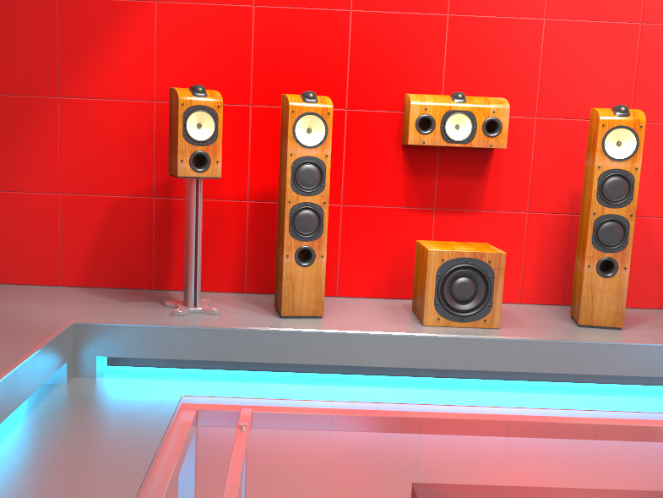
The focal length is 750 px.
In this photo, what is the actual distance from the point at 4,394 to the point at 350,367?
62.6 inches

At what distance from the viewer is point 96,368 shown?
327 centimetres

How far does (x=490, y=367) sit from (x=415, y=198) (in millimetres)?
1078

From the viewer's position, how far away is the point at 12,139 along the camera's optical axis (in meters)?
3.89

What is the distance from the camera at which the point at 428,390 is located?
132 inches

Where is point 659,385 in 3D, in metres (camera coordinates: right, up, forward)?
(1.55, -0.65, 3.60)

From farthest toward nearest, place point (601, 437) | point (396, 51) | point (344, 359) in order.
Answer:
point (396, 51) → point (344, 359) → point (601, 437)

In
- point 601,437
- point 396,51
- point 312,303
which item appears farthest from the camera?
point 396,51

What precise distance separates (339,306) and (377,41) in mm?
1379

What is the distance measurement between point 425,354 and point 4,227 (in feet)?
7.61

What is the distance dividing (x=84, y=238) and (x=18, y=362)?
4.75ft

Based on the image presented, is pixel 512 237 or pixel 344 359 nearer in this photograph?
pixel 344 359

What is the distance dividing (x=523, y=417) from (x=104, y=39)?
134 inches

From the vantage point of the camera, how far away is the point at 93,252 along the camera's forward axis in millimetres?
3983

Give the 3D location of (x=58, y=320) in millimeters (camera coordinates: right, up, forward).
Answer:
(-1206, -314, 3264)

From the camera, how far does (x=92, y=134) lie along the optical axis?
3.90 m

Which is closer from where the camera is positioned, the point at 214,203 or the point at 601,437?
the point at 601,437

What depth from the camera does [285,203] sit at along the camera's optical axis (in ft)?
11.3

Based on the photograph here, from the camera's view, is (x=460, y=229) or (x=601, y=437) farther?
(x=460, y=229)

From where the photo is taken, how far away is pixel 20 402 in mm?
2618

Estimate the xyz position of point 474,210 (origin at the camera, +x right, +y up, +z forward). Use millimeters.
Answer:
(763, 207, 4048)

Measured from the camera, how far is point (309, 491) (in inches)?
30.9

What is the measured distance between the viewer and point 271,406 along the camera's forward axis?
1037 millimetres
